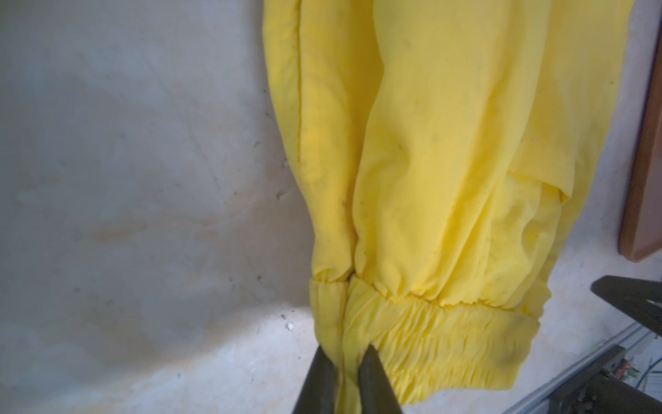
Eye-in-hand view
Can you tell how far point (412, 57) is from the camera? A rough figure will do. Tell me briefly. Around 79 mm.
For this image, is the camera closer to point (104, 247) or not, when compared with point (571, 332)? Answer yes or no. yes
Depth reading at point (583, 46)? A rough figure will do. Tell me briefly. It's about 133 mm away.
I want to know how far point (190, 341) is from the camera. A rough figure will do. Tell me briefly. Looks like 102 mm.
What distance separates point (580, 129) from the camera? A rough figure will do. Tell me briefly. That's 148 mm.
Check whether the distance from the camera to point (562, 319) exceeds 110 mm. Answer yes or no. yes
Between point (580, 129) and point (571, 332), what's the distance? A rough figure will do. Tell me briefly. About 284 mm.
